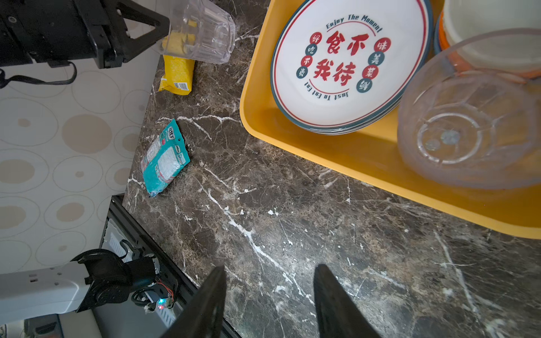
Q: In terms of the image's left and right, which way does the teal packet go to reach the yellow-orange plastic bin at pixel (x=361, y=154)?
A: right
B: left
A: A
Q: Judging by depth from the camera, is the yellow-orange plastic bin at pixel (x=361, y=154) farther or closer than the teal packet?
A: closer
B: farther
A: A
